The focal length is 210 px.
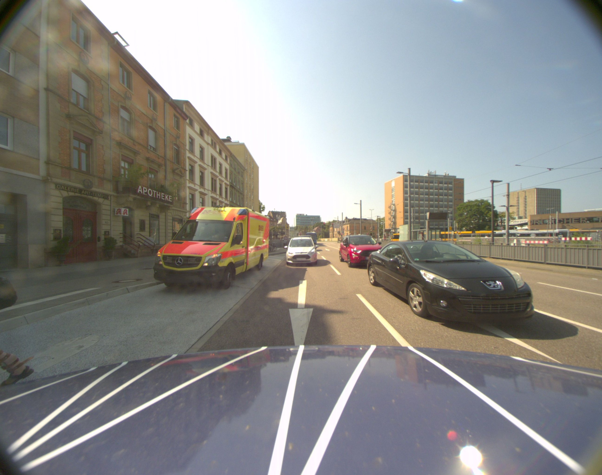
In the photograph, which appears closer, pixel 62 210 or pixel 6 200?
pixel 6 200

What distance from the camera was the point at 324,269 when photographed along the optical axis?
1095 cm

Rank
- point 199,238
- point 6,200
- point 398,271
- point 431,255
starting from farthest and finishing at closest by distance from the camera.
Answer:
1. point 6,200
2. point 199,238
3. point 431,255
4. point 398,271

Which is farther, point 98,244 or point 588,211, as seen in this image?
point 588,211

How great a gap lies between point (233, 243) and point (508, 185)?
96.0ft

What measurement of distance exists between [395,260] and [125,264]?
15.1 m

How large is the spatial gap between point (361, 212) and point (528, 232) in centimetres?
4039

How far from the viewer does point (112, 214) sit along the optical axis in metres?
14.6

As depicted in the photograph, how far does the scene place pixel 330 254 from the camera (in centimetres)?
2032

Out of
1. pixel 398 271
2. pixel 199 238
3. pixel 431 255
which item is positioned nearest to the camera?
pixel 398 271

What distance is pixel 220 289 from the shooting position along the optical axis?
237 inches

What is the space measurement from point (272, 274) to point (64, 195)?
1244 centimetres

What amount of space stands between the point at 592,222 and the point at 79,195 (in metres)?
93.8

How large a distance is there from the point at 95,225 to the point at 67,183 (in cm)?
293

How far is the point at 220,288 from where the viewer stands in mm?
6033

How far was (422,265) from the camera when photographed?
17.1 ft

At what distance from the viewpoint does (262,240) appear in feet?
33.4

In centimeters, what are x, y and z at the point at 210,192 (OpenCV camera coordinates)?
(-1285, -660, 2966)

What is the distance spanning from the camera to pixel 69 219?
12.2 meters

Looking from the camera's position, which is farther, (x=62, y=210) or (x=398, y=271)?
(x=62, y=210)

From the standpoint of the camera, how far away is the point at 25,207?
33.4ft

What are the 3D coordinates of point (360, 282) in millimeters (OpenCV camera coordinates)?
(2125, 1531, 7660)

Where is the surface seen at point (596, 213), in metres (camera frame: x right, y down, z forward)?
(72.27, -6.44, 51.91)
